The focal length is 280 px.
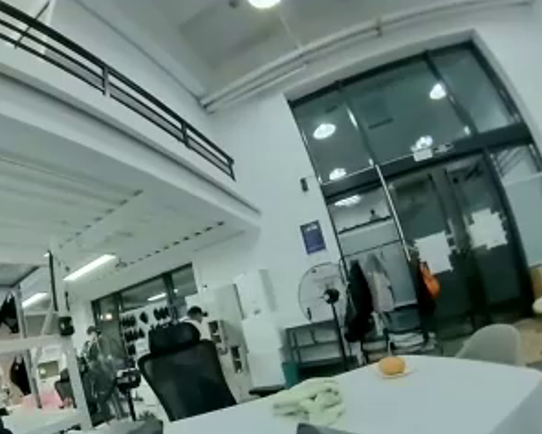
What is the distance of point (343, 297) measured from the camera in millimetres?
3566

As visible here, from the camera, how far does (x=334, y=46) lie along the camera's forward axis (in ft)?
14.141

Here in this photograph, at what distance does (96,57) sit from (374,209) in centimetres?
389.2

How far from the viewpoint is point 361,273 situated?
360.8 cm

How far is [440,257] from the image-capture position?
144.30 inches

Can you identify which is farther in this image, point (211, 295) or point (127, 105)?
point (211, 295)

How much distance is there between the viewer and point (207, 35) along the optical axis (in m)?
4.450

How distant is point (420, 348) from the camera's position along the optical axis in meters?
3.144

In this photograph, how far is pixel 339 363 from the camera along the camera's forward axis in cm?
333.6

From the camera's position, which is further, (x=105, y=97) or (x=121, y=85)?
(x=121, y=85)

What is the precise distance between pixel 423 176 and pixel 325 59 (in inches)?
95.77

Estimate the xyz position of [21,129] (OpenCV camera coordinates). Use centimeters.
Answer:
(-140.2, -61.4, 125.9)

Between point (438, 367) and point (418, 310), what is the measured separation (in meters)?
3.224

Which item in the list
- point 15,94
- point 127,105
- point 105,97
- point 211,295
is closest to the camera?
point 15,94

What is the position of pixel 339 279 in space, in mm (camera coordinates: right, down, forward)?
(934, 802, 3649)

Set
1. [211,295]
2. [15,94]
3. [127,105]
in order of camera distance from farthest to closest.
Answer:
[211,295] > [127,105] > [15,94]

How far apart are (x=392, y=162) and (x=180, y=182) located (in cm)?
312.7

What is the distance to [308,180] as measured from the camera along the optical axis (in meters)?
4.311

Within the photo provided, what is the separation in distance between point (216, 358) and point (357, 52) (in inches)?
194.16

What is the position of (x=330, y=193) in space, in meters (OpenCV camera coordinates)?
(0.899, -0.371, 4.322)

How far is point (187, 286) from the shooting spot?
487.8cm

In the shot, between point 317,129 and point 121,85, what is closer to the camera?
point 121,85

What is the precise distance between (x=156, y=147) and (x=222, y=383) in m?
1.994
